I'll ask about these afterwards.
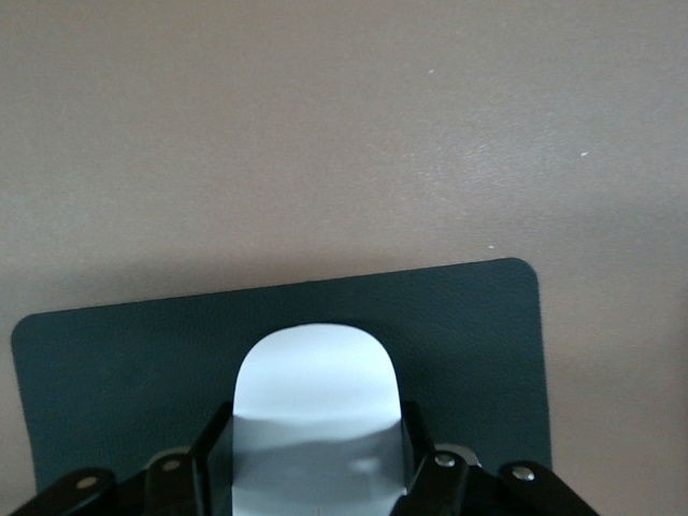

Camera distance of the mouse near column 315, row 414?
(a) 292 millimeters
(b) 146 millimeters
b
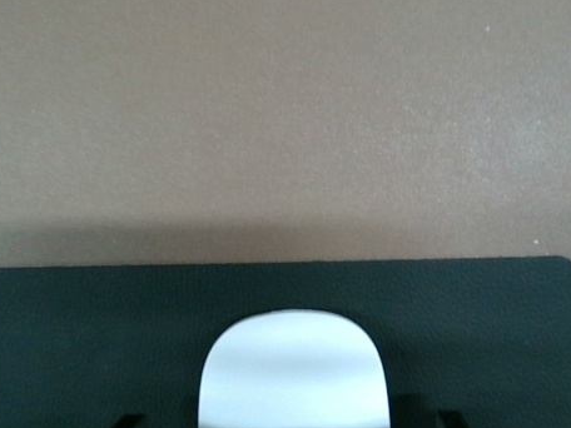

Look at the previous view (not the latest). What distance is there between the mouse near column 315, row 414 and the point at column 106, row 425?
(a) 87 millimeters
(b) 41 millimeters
a
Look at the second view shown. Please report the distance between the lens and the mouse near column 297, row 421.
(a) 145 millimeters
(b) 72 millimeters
a
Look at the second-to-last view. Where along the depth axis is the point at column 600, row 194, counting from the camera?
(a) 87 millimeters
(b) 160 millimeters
b
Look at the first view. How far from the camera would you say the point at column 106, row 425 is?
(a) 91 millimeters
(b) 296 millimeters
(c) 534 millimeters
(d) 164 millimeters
d
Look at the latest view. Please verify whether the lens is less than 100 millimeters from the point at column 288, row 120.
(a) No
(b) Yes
a
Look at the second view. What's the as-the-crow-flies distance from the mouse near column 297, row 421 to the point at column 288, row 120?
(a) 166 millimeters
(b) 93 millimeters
b
